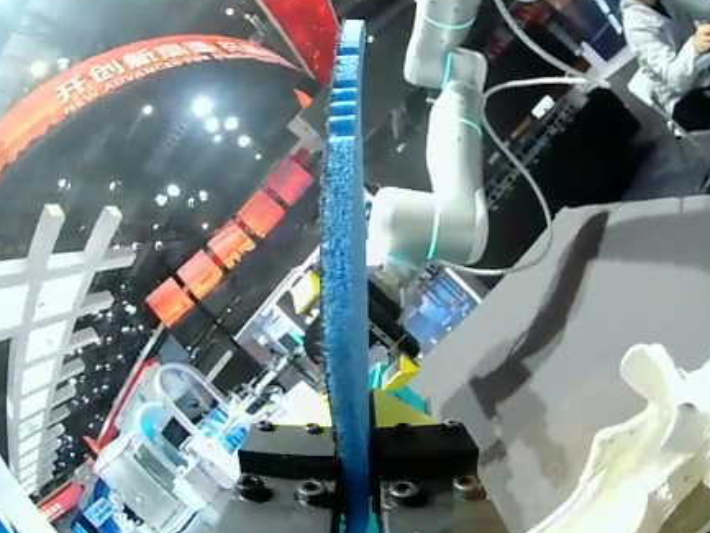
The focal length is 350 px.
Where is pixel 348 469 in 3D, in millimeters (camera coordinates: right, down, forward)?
(-2, 49, 74)

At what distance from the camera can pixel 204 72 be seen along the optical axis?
165.06 inches

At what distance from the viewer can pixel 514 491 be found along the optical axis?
0.998 feet

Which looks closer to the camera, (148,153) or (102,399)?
(148,153)

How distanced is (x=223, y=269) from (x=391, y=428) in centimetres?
650.8

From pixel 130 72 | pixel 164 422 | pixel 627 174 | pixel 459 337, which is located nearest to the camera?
pixel 459 337

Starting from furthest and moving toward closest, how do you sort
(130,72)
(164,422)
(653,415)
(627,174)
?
(164,422)
(130,72)
(627,174)
(653,415)

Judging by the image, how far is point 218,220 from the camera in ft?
20.353

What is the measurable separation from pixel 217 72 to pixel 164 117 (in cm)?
103.8

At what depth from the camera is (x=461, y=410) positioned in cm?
56.2

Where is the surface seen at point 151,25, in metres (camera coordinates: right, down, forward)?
(-2.654, -3.048, 3.057)

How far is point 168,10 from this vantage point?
3.042m

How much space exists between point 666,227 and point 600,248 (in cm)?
16.8

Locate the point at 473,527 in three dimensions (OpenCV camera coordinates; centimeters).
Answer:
(2.3, 5.3, 5.2)

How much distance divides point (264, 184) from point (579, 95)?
535.1cm

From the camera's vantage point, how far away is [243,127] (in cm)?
564.5

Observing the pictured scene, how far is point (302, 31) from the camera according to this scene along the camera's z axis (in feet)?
14.369

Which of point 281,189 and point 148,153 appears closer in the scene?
point 148,153

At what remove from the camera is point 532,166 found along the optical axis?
2179mm

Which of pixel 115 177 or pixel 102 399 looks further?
pixel 102 399

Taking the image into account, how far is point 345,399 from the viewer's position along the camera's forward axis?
0.238ft

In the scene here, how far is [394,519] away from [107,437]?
868.1 centimetres

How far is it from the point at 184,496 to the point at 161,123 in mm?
5802
